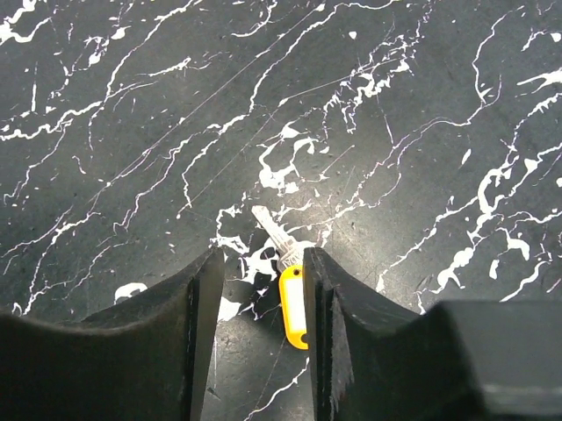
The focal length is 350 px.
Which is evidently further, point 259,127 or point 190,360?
point 259,127

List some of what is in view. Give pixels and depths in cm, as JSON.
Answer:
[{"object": "yellow-orange key", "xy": [293, 303], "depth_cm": 19.1}]

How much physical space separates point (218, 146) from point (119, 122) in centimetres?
6.3

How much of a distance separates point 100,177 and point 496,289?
246 millimetres

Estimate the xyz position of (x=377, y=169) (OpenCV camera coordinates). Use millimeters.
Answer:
(57, -26, 207)

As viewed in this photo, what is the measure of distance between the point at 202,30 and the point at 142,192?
10.8 cm

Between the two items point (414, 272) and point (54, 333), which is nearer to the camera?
point (54, 333)

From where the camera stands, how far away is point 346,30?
21.3 cm

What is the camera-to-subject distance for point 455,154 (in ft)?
0.68

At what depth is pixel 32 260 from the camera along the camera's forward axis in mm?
206

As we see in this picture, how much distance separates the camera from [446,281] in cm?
20.2

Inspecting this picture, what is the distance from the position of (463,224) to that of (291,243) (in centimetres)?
10.3

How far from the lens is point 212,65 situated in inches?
8.38

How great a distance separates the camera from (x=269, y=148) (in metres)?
0.21

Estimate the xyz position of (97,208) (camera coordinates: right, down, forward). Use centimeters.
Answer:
(-11.1, -0.3, 20.8)

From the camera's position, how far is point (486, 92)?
209mm

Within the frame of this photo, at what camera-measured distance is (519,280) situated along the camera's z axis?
0.20 meters
